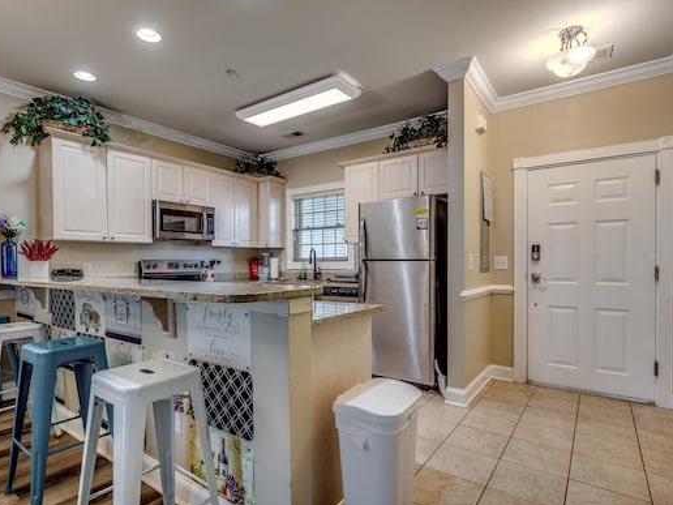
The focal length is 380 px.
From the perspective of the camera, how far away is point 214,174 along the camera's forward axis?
455cm

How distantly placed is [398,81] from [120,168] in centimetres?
277

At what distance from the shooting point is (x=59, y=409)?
8.32ft

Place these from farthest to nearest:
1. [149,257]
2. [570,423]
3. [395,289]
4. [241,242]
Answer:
[241,242] > [149,257] > [395,289] > [570,423]

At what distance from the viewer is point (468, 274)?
10.4 ft

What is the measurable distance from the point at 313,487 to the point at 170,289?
1.03m

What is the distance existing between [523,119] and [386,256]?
183 centimetres

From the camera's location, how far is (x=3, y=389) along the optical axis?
3.06 m

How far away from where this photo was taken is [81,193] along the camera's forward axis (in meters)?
3.32

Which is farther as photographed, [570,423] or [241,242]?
[241,242]

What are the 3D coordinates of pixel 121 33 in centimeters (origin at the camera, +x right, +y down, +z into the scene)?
(-145, -148, 245)

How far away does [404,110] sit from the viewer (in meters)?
3.93

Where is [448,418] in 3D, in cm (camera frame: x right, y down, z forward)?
(82, 122, 285)

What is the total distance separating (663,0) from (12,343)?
15.8ft

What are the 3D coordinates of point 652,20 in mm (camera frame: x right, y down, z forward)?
(2028, -1494, 2499)

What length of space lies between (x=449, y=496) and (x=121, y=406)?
1604 mm

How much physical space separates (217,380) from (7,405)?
264 cm

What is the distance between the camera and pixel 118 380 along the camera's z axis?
1402 millimetres

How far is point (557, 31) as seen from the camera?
259 cm

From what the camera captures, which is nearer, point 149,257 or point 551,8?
point 551,8

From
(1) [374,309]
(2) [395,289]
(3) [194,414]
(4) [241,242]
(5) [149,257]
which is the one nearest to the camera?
(3) [194,414]

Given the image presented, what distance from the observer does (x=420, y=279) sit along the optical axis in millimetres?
3368
